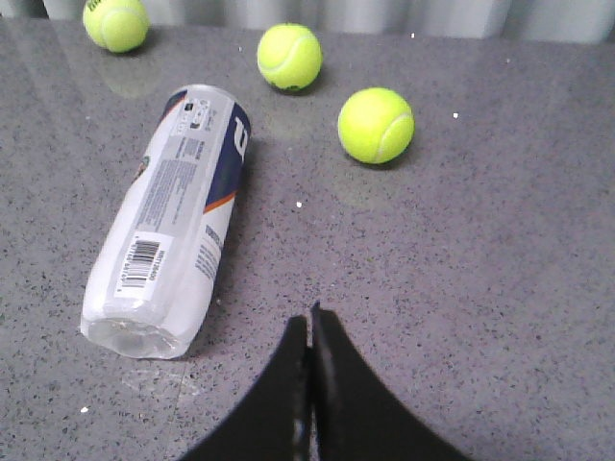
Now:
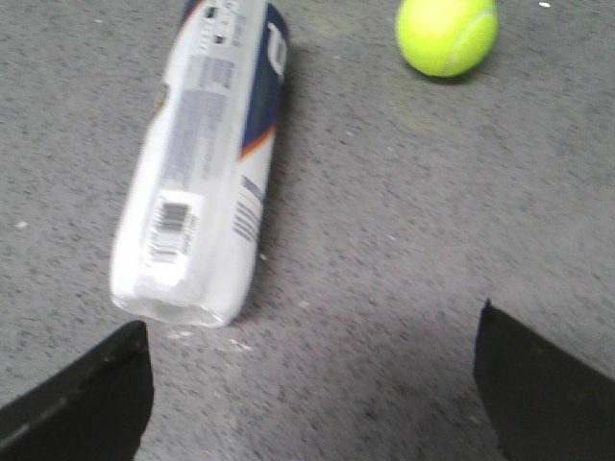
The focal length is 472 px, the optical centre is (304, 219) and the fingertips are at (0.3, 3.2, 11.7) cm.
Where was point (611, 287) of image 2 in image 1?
[514, 322]
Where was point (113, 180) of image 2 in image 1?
[87, 240]
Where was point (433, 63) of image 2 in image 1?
[366, 152]
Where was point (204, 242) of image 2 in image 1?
[169, 272]
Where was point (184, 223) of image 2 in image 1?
[153, 256]
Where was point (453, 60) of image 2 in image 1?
[381, 149]
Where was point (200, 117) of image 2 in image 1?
[174, 179]
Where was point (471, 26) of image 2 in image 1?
[393, 123]
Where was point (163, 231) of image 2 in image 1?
[135, 263]
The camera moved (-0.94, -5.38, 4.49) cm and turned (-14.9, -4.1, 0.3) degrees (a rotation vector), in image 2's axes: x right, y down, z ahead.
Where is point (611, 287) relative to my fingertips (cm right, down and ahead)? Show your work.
Same point in image 1: (514, 322)
Lens distortion: small
Corrected for the turn = (514, 322) rotated by (14.9, 4.1, -0.3) degrees = (551, 198)
Parallax in y = 198 - 287 = -89 px
Pixels from centre = 198 - 219 = -21 px
Depth = (focal length · move down - pixels from centre · move ahead) / parallax = (472 · (-5.38) - (-21) · 4.49) / (-89) = (-2539.36 - (-94.29)) / (-89) = -2445.07 / (-89) = 27.5 cm
Right of the camera ≈ 17.7 cm
Down from the camera ≈ 3.9 cm
Offset = (right, down, depth) - fingertips = (17.7, 3.9, 27.5) - (0.3, 3.2, 11.7) = (17.4, 0.7, 15.8) cm
Would closing now pinch that exact spot? no
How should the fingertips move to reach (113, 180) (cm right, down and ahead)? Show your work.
Same point in image 1: (87, 240)
Lens distortion: small
Corrected for the turn = (87, 240) rotated by (14.9, 4.1, -0.3) degrees = (122, 118)
Parallax in y = 118 - 180 = -62 px
Pixels from centre = 118 - 219 = -101 px
Depth = (focal length · move down - pixels from centre · move ahead) / parallax = (472 · (-5.38) - (-101) · 4.49) / (-62) = (-2539.36 - (-453.49)) / (-62) = -2085.87 / (-62) = 33.6 cm
Right of the camera = (x - centre x) · depth / focal length = (113 - 304) · 33.6 / 472 = -13.6 cm
Down from the camera = (y - centre y) · depth / focal length = (180 - 219) · 33.6 / 472 = -2.8 cm
Offset = (right, down, depth) - fingertips = (-13.6, -2.8, 33.6) - (0.3, 3.2, 11.7) = (-13.9, -6.0, 21.9) cm
Would closing now pinch that exact spot? no
